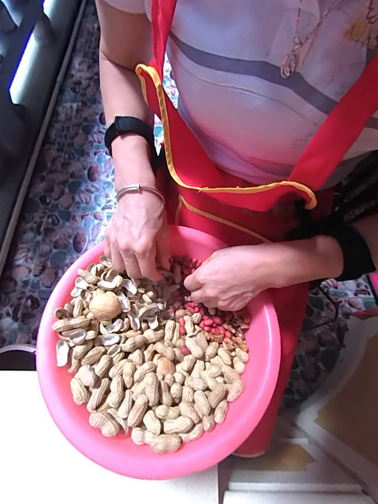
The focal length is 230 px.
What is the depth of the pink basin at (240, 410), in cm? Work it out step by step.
Edge pixels: (172, 225), (170, 478)
True size ≈ 32.9 cm
Size in pixels = √((172 - 170)² + (478 - 225)²) = 253 px
Distance from the camera = focal length · true size / size in pixels = 230 · 32.9 / 253 = 29.9 cm
